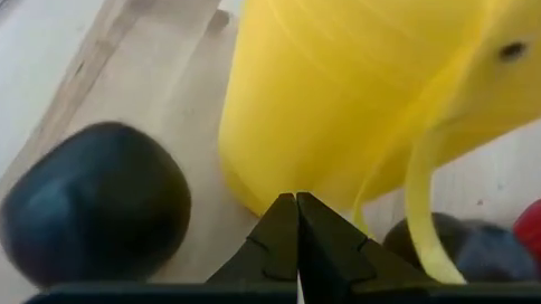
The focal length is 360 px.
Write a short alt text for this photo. A robot gripper's view of a bright yellow container with dark, rounded objects nearby on a light surface.
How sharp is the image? Soft and somewhat blurry
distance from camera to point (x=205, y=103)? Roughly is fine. 17 centimetres
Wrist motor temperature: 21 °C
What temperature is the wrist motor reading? 21 °C
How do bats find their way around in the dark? Many bats use echolocation, making high-pitched calls and listening for the echoes.
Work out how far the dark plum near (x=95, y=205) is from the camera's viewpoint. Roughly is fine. 10 centimetres
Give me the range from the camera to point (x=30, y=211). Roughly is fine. 10 centimetres
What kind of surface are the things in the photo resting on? A pale, wood-like surface
